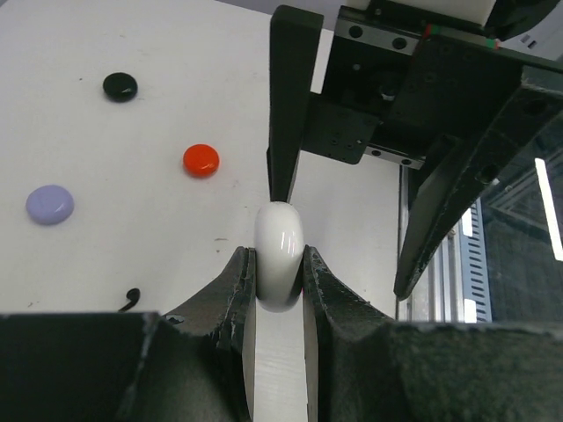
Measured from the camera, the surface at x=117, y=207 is 43.6 cm away.
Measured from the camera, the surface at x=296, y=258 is 13.7 cm away.
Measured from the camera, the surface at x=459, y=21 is 14.3 cm away.
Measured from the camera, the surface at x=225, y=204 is 46.1 cm away.
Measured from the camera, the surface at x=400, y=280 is 18.9 cm away.
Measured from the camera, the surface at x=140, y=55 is 56.5 cm away.
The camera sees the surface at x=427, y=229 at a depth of 17.4 cm.
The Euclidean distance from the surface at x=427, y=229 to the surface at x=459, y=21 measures 9.4 cm.
